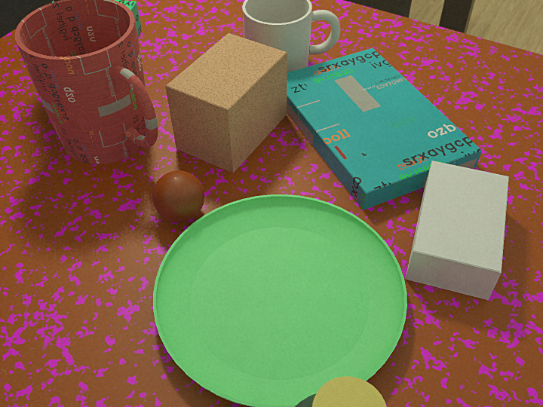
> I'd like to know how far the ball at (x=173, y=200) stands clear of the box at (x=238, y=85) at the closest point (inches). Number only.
1.6
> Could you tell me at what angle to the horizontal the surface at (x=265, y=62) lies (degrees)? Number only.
0
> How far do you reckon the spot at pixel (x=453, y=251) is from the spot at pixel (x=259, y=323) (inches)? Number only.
5.9
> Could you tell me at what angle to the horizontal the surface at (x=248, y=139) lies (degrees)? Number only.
90
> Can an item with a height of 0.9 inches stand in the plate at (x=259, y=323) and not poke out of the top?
nope
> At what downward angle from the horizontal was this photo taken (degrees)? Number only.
48
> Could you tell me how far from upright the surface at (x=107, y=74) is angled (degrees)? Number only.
2
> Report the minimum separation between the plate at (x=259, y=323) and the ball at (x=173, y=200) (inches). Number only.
0.2
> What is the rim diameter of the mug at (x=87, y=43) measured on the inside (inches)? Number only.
3.5
